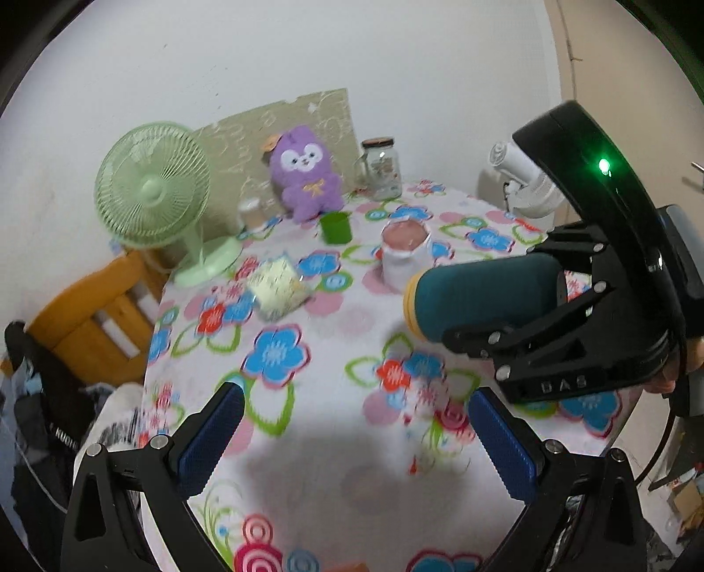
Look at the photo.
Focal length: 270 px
Operator: How far from the camera would you say the flowered tablecloth located at 307,374 is, in mm? Reply in plain English.
Robot: The distance between the lens and the flowered tablecloth located at 307,374 is 276 mm.
Operator: What's the range from the camera to pixel 552,280, in mm? Reply in plain English.
Robot: The camera's distance to pixel 552,280 comes out to 123 mm.
Operator: Range to pixel 372,518, in mm? Reply in plain English.
Robot: From where the picture was taken, pixel 372,518 is about 160 mm away.
Operator: What distance is pixel 219,100 from the camera at, in mm? Reply in plain English.
Robot: The distance between the lens and pixel 219,100 is 406 mm.
Operator: depth from camera for pixel 405,197
(in mm) Reply in plain English.
Robot: The z-distance from the camera to pixel 405,197 is 576 mm.
Operator: distance from pixel 552,280 to the flowered tablecloth located at 307,374, in mm? Reply in plain English.
Robot: The estimated distance from the flowered tablecloth located at 307,374 to pixel 552,280 is 238 mm.
Operator: Tell me by how much pixel 291,253 is farther from the camera than pixel 310,351. (in mm) Reply in plain English.
Robot: From the viewpoint, pixel 291,253 is farther than pixel 310,351 by approximately 175 mm.
Operator: Say the depth of pixel 144,335. (in mm) Reply in plain English.
Robot: Pixel 144,335 sits 592 mm from the camera.
